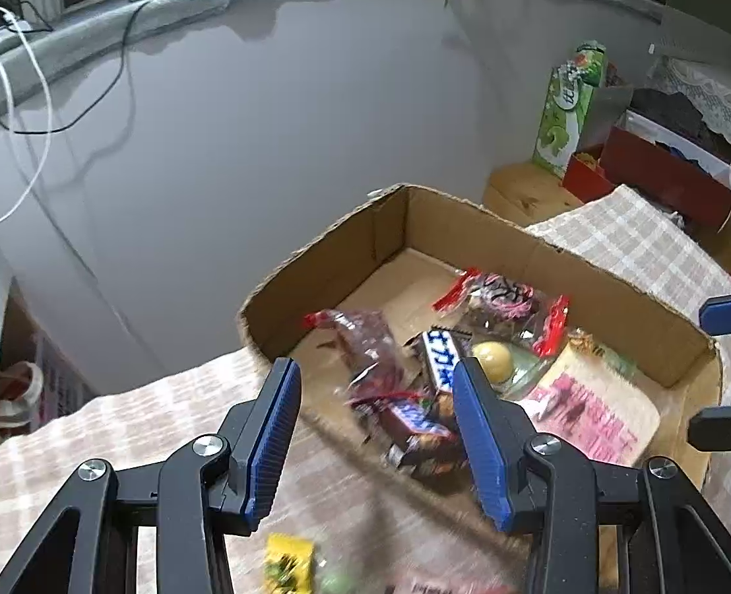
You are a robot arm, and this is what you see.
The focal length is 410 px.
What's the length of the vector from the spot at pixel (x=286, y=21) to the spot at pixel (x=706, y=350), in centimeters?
58.1

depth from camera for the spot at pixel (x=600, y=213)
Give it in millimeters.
364

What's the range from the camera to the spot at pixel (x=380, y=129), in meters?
0.640

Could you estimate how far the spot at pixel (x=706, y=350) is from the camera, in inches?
7.5

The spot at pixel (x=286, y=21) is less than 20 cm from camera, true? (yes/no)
No

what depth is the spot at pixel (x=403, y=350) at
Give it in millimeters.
250

